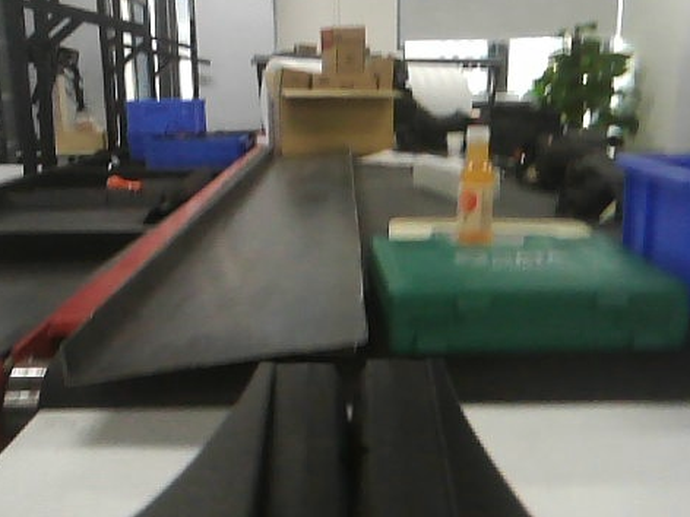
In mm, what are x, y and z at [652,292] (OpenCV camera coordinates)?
(339, 37, 802)

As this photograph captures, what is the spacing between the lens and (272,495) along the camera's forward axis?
88 mm

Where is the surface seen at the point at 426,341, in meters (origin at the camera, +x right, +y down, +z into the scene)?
(0.090, 0.091, 0.800)

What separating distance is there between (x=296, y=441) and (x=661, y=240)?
3.207 feet

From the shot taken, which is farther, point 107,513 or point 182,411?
point 182,411

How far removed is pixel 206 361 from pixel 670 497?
426 mm

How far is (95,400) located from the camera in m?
0.78

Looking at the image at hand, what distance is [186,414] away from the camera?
0.76 meters

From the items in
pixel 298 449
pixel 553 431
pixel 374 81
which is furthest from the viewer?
pixel 374 81

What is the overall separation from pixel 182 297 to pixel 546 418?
479 millimetres

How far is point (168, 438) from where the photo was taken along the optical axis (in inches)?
27.99

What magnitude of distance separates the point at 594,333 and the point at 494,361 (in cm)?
11.4

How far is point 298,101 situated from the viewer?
267.9 centimetres

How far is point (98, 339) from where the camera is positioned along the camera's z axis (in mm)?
798

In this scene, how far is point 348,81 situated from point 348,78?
11 millimetres

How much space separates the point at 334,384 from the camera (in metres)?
0.11

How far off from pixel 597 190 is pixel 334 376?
4.951 feet

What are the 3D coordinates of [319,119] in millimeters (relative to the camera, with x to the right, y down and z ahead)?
(-96, -530, 2721)

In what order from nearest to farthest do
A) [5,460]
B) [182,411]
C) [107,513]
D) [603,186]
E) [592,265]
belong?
[107,513] < [5,460] < [182,411] < [592,265] < [603,186]

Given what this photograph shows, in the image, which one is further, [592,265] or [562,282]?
[592,265]

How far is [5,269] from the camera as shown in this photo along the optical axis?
1561mm

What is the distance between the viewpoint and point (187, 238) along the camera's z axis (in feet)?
4.07

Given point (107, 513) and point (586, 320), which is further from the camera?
point (586, 320)
